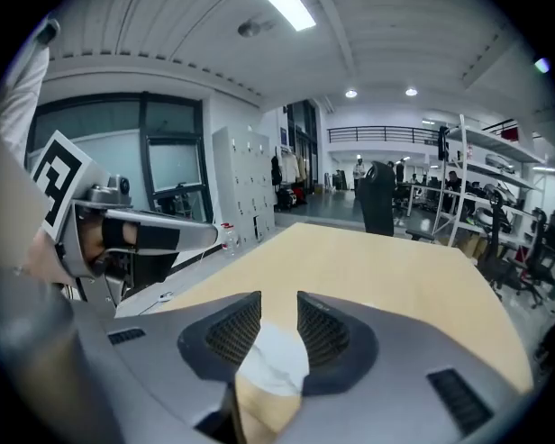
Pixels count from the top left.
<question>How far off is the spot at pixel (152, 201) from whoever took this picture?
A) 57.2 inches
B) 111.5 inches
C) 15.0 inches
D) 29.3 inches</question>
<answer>A</answer>
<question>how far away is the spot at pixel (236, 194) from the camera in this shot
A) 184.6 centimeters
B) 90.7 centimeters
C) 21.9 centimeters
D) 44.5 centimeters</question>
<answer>A</answer>
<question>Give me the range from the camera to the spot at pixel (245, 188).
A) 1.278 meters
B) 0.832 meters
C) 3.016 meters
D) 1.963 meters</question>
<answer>D</answer>
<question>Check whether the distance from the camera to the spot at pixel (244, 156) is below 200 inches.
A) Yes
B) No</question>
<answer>A</answer>
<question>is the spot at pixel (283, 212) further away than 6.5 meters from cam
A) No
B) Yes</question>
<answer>A</answer>
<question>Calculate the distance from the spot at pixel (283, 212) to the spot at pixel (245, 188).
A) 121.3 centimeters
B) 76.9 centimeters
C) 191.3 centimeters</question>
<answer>A</answer>
